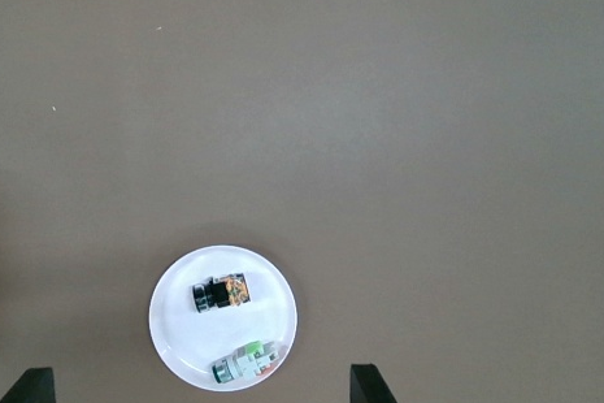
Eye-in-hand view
If you ran np.fliplr on the photo, which side would the small pink plate at <187, 334> appear on, right or left?
Answer: right
Working up from the photo's lower edge, would the green cap at <248, 364> be met sooner than the orange switch?
Answer: yes
